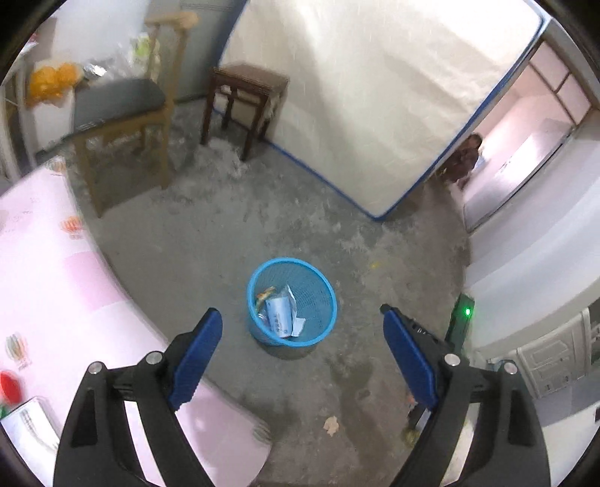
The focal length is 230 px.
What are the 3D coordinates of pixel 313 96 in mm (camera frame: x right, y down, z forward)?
(75, -823, 1011)

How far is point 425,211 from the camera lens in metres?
1.76

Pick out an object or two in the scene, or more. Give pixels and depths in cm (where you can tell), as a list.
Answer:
- pink-clothed table (56, 285)
- blue mesh basket (319, 292)
- leaning white mattress (356, 94): 92.2 cm
- person (465, 157): 228.0 cm
- dark stool (244, 98): 85.9 cm
- white paper scrap (291, 296): 74.6 cm

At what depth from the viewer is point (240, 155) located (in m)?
1.15

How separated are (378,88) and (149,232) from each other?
3.919 ft

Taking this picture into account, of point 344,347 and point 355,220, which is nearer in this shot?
point 344,347

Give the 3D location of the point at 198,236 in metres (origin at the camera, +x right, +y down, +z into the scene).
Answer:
(-0.384, -0.061, 0.818)

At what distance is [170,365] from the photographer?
0.07 meters

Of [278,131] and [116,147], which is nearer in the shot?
[116,147]

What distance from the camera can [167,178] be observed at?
83.9cm

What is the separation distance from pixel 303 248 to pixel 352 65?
3.108 ft

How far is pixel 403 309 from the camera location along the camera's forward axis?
1.05 m

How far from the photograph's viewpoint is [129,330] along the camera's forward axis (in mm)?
200

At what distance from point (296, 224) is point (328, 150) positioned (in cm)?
48.9

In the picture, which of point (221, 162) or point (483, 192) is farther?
point (483, 192)

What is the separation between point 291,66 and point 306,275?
1102 millimetres

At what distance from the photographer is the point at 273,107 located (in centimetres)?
113.7

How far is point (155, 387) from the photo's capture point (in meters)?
0.06
